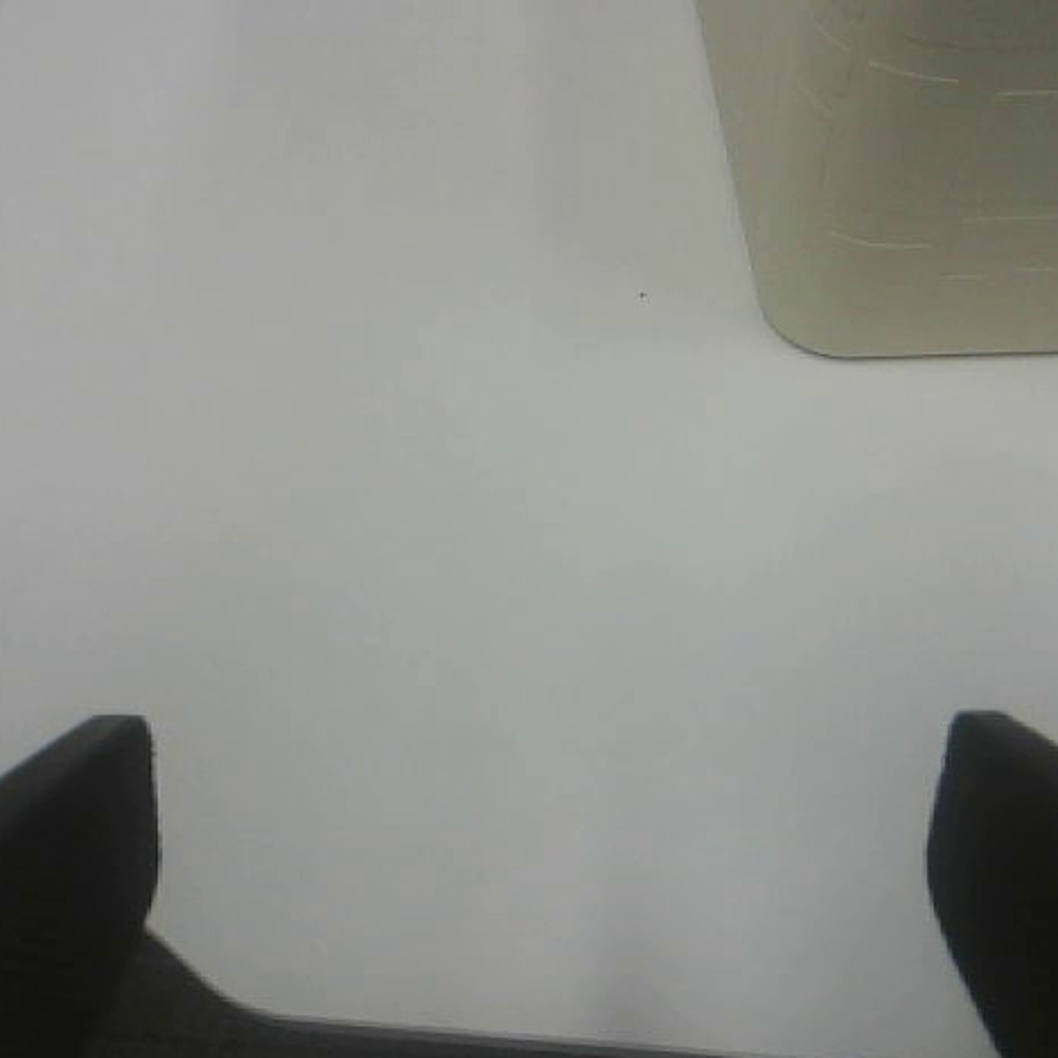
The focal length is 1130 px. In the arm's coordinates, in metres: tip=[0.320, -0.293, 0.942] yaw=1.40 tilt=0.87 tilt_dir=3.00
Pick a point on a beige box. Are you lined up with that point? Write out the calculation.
Beige box: pixel (995, 183)
Where the gripper would land, going straight down: (548, 1000)
Gap right in the image ≈ 0.139 m
Gap up in the image ≈ 0.225 m
Image right, in the arm's axes = (cos(yaw), sin(yaw)) = (cos(1.40), sin(1.40)) = (0.170, 0.985)
Image up, in the arm's axes = (-sin(yaw), cos(yaw)) = (-0.985, 0.170)
Move = gap right * image right + gap up * image up = 0.139 * (0.170, 0.985) + 0.225 * (-0.985, 0.170) = (-0.198, 0.175) m
New position = tip + move = (0.320, -0.293) + (-0.198, 0.175) = (0.122, -0.118) m
Distance to move = sqrt((-0.198)^2 + 0.175^2) = 0.264 m
Lined up (within 0.02 m)? 0.264 >= 0.02, so no
